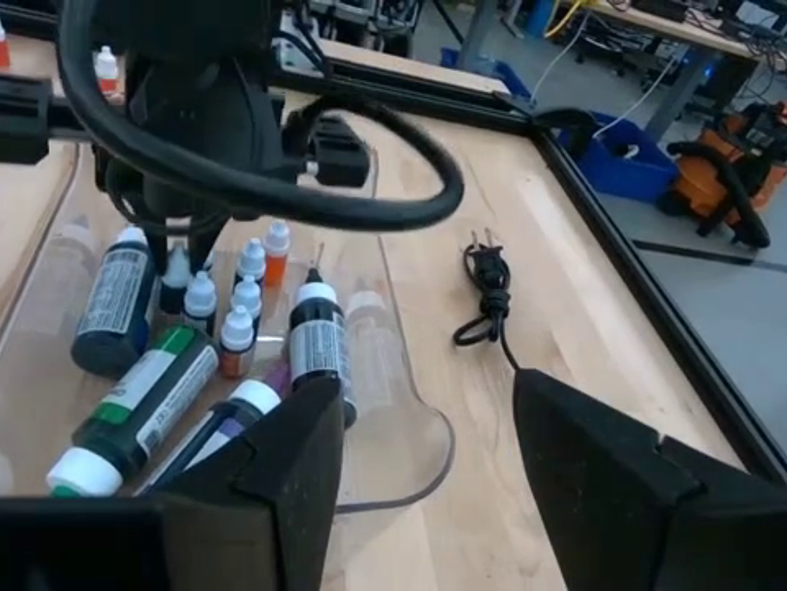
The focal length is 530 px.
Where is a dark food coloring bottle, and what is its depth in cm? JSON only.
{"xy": [120, 435], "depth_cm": 23.0}
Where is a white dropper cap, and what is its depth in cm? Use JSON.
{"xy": [236, 330], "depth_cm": 28.9}
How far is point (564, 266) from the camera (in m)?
0.49
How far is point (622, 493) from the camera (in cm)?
6.8
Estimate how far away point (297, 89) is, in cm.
59.8
